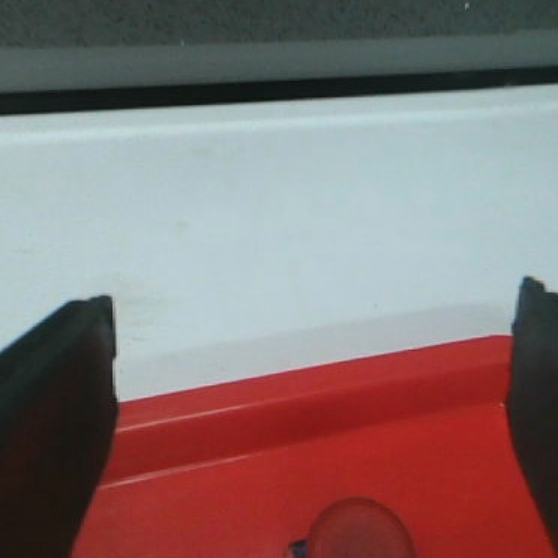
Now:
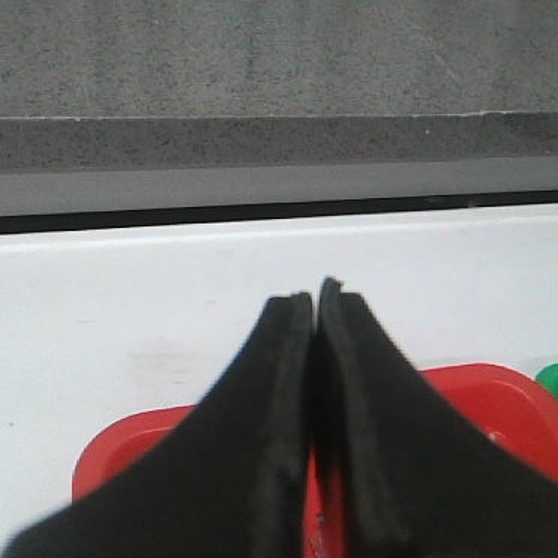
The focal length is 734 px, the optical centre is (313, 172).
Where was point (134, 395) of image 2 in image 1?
hidden
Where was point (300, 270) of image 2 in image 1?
[291, 177]
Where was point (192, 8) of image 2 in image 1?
out of view
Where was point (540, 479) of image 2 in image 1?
on the gripper
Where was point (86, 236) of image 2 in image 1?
[27, 124]
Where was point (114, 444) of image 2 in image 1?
hidden
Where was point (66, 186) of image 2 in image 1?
out of view
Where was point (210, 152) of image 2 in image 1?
[179, 30]
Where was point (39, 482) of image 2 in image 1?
out of view
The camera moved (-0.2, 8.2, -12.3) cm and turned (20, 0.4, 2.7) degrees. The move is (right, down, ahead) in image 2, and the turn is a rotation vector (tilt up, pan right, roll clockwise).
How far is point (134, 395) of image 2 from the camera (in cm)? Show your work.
Same point in image 1: hidden, so can't triangulate
Estimated depth ≈ 42.8 cm
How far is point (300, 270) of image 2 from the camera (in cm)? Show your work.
Same point in image 1: (291, 177)
Lens distortion: small
Without the rotation = (291, 177) rotated by (-20, -0.4, -2.7) degrees = (291, 446)
Shift in y = 446 - 270 = 176 px
Pixels from centre = 446 - 172 = 274 px
Depth = (focal length × move down - pixels from centre × move ahead) / shift = (734 × 8.2 - 274 × (-12.3)) / 176 = (6018.8 - (-3370.2)) / 176 = 9389 / 176 = 53.3 cm
